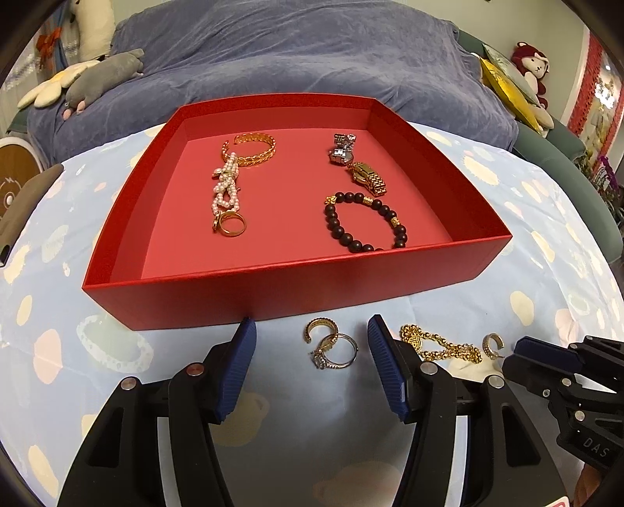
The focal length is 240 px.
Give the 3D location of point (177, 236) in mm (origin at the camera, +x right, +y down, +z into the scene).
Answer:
(-98, -18, 154)

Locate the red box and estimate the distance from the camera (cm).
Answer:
(296, 289), 10.4 cm

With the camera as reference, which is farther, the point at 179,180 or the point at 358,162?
the point at 358,162

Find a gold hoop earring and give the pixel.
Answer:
[322,328]

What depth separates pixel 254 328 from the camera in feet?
0.38

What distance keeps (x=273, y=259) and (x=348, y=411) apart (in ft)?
0.33

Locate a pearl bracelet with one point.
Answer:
(226, 187)

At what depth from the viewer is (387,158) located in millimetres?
240

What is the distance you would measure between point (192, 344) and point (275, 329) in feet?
0.15

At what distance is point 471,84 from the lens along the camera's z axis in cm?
77.3

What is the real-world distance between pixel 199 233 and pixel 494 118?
1.20 meters

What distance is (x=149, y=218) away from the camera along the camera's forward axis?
0.15m

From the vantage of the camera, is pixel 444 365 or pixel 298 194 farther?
pixel 298 194

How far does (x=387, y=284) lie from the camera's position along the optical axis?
12.2 centimetres

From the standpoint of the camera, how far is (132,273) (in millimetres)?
119

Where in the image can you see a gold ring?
(230, 224)

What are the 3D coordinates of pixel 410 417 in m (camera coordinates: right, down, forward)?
(0.031, 0.049, 0.061)

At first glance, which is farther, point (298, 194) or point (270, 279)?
point (298, 194)

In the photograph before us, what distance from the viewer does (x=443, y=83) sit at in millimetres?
720

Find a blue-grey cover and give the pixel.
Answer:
(312, 51)

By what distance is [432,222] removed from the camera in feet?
0.61

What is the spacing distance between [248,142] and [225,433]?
265 mm

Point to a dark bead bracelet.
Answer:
(367, 222)
